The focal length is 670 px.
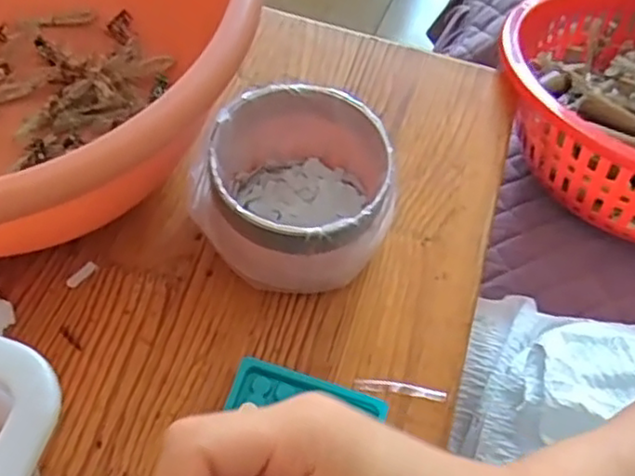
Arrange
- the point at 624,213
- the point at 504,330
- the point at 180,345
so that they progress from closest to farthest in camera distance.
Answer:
1. the point at 180,345
2. the point at 504,330
3. the point at 624,213

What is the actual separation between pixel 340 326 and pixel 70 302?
0.598 ft

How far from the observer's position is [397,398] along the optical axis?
1.394ft

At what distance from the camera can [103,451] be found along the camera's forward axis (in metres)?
0.39

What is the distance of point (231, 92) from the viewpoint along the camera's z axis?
0.53 meters

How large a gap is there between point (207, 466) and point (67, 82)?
406 mm

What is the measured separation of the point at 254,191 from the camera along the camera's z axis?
48.1cm

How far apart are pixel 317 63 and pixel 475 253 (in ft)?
0.69

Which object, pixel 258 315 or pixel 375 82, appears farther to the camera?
pixel 375 82

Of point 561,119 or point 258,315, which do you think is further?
point 561,119

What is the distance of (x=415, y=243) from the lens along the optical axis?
48.6cm

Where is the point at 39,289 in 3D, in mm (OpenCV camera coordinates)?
(-188, 35, 443)

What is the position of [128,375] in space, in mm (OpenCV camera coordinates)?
(-120, 87, 417)

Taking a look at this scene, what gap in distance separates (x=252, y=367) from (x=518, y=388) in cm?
17.7

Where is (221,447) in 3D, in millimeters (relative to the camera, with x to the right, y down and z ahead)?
(-24, 52, 164)

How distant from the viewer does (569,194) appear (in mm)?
577

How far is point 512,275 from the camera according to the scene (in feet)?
1.96

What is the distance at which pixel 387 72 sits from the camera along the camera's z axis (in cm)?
56.8

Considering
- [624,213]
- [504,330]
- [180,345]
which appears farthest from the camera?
[624,213]

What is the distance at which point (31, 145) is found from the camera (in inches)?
18.49

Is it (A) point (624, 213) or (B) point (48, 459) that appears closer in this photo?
(B) point (48, 459)

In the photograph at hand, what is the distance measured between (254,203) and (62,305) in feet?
0.48
